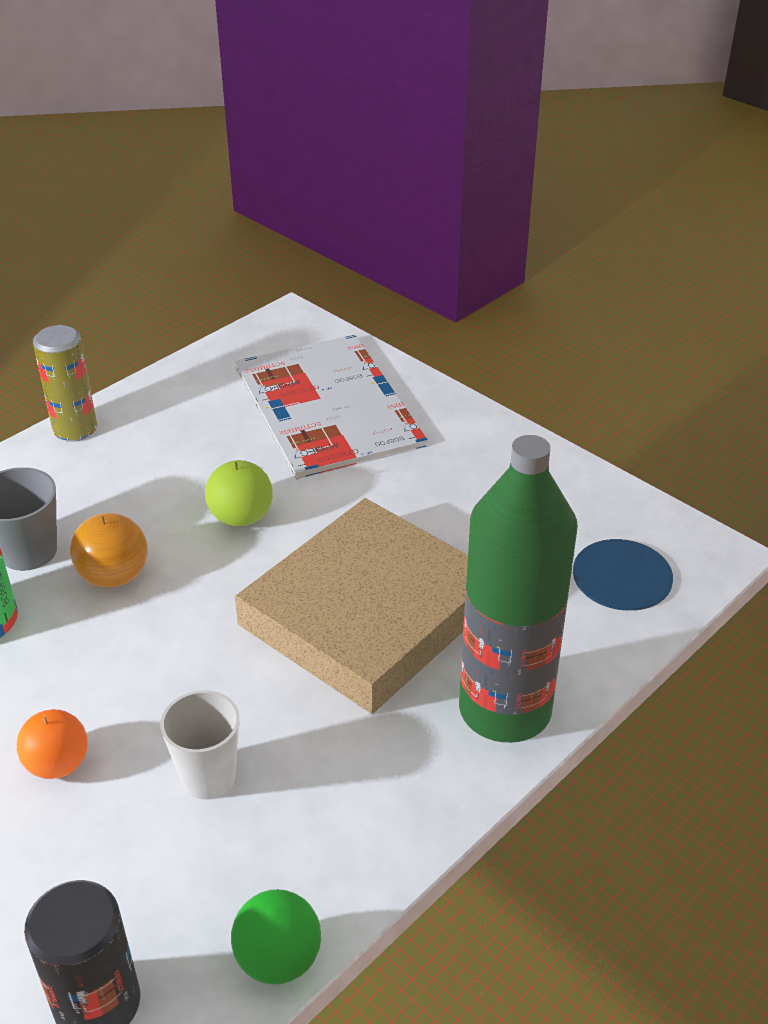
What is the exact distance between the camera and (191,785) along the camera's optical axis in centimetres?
107.7

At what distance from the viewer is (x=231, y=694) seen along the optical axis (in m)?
1.182

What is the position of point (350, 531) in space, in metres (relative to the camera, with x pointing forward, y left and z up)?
(1.292, 0.035, -0.020)

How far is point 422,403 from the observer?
1532 millimetres

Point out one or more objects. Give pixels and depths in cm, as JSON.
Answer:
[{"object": "cup", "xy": [33, 530], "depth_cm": 126.9}, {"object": "bottle", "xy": [516, 598], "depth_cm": 101.5}]

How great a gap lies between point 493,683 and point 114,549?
1.356ft

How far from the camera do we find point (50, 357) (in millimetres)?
1391

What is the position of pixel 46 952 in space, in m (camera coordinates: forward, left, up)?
(0.851, 0.231, -0.302)

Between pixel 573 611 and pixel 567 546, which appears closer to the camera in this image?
pixel 567 546

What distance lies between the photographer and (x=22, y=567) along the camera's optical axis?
130.5 centimetres

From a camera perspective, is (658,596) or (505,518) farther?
(658,596)

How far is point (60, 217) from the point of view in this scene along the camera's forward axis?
325.2 cm

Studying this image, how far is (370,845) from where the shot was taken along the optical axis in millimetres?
1056

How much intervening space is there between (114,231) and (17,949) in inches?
98.01

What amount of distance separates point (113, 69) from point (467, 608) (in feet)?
10.103

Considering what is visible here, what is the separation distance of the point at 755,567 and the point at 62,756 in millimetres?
729

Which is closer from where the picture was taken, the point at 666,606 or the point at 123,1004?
the point at 123,1004

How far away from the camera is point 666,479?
244.6cm
